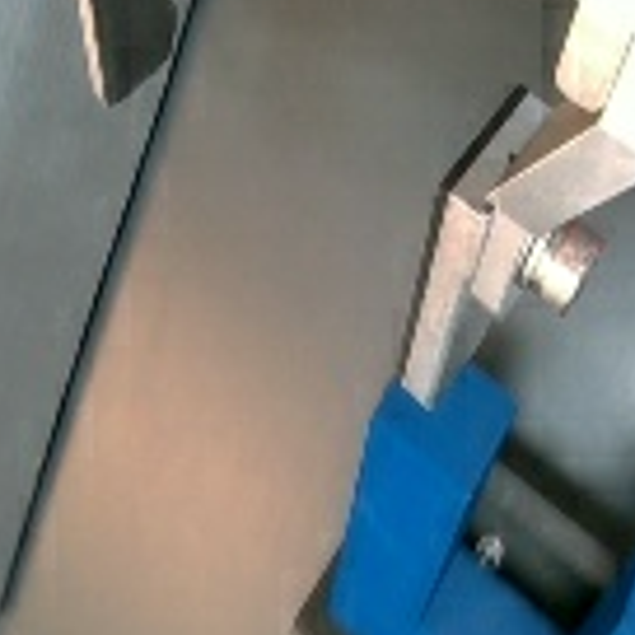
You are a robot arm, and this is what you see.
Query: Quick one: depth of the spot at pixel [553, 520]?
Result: About 22.9 centimetres.
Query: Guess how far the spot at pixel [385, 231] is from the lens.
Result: About 29.6 centimetres.
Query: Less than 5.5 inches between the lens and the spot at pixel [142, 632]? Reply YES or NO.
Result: NO.
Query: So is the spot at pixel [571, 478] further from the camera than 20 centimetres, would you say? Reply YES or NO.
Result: YES.
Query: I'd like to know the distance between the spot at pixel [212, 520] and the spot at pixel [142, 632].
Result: About 6.2 centimetres.
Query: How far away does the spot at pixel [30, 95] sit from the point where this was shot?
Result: About 30.7 centimetres.
